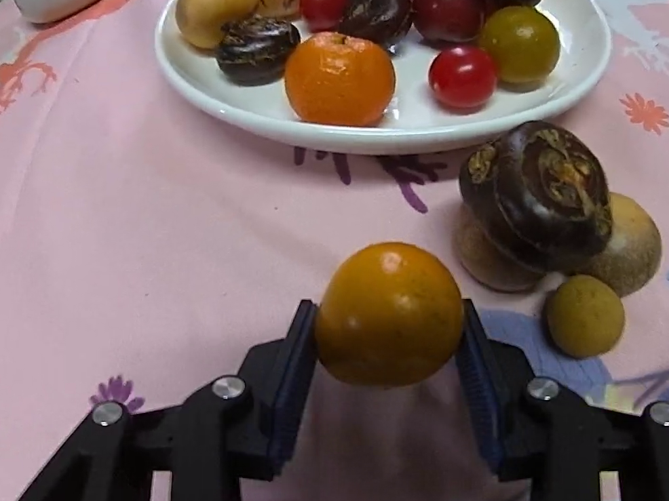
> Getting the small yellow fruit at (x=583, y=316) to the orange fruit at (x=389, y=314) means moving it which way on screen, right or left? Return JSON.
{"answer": "left"}
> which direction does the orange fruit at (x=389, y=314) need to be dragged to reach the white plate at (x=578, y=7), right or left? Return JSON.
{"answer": "right"}
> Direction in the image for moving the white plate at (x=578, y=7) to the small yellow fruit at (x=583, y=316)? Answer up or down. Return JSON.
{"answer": "down"}
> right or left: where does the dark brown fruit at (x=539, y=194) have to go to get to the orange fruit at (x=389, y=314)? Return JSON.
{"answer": "left"}
